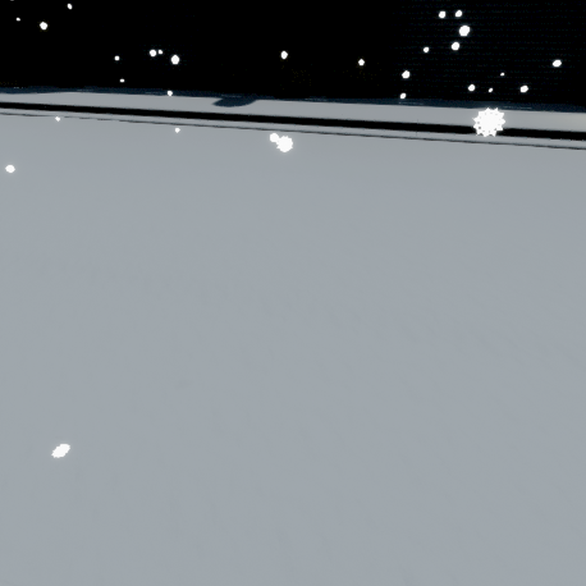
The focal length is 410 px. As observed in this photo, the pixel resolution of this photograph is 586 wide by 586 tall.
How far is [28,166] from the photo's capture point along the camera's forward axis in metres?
7.01

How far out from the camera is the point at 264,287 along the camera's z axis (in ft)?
13.8

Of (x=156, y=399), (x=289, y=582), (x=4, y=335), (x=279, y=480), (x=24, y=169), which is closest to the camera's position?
(x=289, y=582)

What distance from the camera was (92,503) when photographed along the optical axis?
95.7 inches

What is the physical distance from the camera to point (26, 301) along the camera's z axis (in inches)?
152

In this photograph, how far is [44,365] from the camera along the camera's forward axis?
3230mm

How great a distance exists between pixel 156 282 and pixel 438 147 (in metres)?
6.65

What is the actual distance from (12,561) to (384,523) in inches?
77.6

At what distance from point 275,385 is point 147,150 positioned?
6.65m

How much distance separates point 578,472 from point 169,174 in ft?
21.1

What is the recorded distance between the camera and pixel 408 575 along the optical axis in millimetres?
2275

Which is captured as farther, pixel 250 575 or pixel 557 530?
pixel 557 530

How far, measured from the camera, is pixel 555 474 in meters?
2.75

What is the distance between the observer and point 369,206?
19.3 feet

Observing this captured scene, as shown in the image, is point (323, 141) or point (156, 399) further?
point (323, 141)

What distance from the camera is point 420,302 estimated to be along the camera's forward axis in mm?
4076

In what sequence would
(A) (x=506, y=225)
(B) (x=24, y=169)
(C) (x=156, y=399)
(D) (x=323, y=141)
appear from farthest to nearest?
(D) (x=323, y=141) > (B) (x=24, y=169) > (A) (x=506, y=225) > (C) (x=156, y=399)

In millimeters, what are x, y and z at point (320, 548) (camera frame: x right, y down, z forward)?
(130, 1321, 2342)

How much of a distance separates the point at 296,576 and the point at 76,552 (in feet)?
3.78

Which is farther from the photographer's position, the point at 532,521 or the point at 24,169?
the point at 24,169

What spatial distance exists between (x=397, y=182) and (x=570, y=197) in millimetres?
2459

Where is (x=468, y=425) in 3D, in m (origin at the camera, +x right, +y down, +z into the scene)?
(1.17, 0.87, 3.00)

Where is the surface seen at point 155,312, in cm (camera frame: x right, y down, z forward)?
(-130, 17, 381)
